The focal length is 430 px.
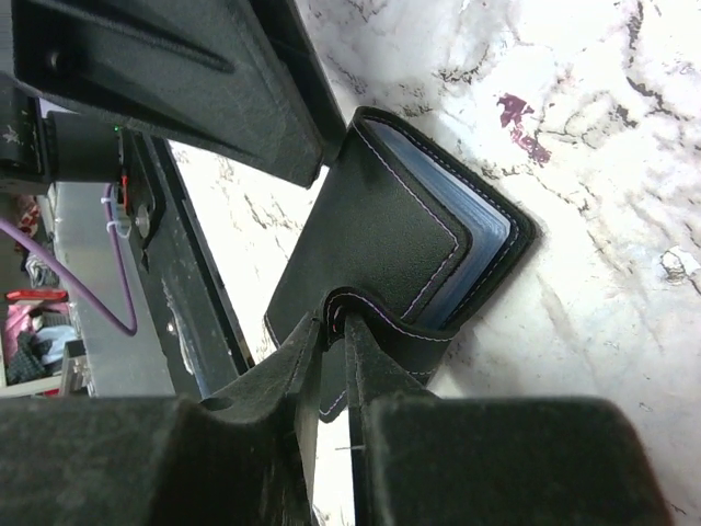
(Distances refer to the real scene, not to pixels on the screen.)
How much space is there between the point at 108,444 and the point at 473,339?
130 mm

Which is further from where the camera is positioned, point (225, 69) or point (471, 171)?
point (471, 171)

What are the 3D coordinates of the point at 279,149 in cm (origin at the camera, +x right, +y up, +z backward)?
(-2.1, 3.3, -12.0)

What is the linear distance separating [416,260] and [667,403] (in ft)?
0.240

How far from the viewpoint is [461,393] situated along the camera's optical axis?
0.501ft

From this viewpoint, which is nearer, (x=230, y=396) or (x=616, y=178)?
(x=230, y=396)

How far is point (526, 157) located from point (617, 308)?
49 millimetres

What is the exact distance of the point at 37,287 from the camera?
6.732 feet

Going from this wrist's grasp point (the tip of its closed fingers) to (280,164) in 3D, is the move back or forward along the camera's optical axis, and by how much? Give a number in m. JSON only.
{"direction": "back", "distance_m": 0.027}

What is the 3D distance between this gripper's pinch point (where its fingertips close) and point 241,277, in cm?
13.9

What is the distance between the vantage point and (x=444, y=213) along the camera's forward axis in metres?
0.121

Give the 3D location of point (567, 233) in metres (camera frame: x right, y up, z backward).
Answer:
(0.060, 0.009, -0.120)

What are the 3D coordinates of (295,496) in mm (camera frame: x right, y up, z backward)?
(-11, -45, -83)

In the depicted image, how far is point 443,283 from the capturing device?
12.3 centimetres

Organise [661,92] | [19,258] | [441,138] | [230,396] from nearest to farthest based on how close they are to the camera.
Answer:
[230,396], [661,92], [441,138], [19,258]

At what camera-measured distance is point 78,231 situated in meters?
0.672

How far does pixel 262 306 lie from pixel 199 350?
0.115 metres

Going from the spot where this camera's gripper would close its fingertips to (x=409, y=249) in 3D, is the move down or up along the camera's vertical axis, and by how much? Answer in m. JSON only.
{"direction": "up", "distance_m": 0.025}

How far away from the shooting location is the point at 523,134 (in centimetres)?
12.6

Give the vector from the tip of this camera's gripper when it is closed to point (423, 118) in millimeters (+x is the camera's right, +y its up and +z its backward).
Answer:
(31, 72, -4)

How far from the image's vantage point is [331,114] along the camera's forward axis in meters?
0.142

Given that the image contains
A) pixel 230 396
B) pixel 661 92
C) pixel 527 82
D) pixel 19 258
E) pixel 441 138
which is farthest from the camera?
pixel 19 258

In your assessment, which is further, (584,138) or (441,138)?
(441,138)

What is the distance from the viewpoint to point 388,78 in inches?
6.43

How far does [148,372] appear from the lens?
448 millimetres

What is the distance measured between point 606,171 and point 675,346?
4.7cm
